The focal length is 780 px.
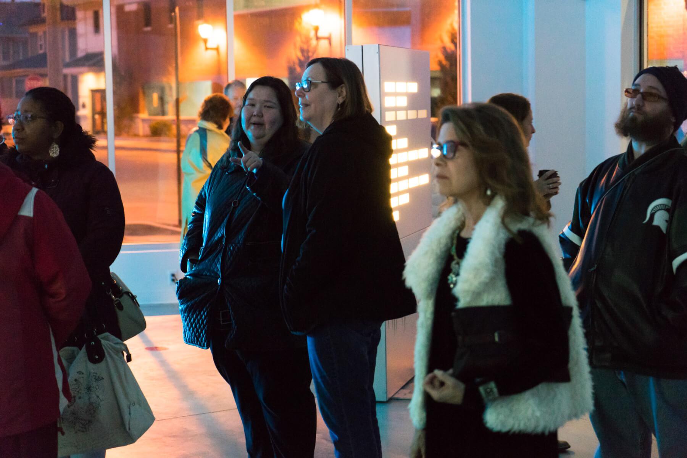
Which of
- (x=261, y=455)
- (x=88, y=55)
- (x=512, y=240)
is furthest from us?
(x=88, y=55)

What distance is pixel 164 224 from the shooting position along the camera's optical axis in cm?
981

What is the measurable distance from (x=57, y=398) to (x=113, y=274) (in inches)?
39.2

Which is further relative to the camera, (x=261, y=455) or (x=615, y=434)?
(x=261, y=455)

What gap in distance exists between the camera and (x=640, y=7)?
290 inches

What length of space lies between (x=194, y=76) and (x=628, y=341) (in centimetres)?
778

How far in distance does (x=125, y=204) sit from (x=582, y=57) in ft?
18.8

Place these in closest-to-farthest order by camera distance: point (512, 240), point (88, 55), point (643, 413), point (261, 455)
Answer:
1. point (512, 240)
2. point (643, 413)
3. point (261, 455)
4. point (88, 55)

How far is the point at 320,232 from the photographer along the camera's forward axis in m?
2.79

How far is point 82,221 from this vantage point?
11.0ft

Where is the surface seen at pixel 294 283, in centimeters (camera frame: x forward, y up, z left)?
(280, -19, 18)

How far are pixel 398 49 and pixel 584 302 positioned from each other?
2.60 m

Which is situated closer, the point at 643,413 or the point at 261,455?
the point at 643,413

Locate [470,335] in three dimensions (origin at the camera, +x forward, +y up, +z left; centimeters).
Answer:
(186, -25, -30)

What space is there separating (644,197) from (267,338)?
5.04ft

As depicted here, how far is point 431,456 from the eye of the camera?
204 cm

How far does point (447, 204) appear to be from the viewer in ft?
7.35

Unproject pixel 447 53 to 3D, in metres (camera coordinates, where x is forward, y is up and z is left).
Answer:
(9.52, 2.15, -1.27)

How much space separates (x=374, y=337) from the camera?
9.93ft

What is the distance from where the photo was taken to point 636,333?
2699 mm

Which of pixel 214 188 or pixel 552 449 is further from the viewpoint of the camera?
pixel 214 188

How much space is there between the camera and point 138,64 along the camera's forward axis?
9.50 m

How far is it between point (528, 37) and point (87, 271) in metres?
6.65
